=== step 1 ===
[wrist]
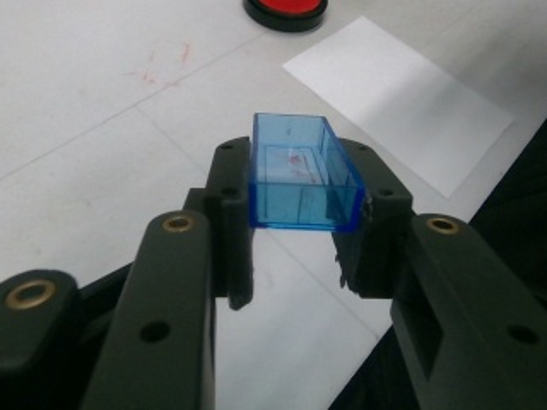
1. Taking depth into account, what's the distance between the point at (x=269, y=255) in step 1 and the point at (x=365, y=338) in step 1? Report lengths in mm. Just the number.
64
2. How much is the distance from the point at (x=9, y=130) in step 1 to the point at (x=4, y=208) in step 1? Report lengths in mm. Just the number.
53
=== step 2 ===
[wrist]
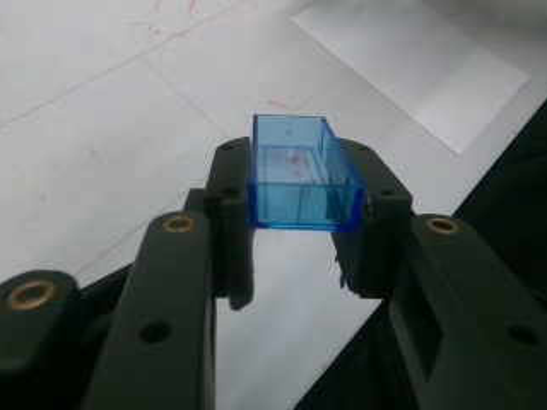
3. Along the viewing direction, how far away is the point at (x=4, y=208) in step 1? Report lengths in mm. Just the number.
188
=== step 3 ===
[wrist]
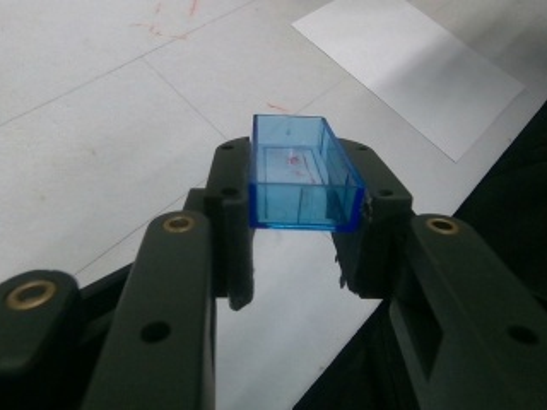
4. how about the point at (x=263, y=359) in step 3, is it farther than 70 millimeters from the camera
Yes
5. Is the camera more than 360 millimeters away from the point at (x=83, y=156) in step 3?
No
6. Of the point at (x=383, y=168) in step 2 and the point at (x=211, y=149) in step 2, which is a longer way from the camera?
point at (x=211, y=149) in step 2
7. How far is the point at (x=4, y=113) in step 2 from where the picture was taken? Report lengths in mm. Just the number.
193
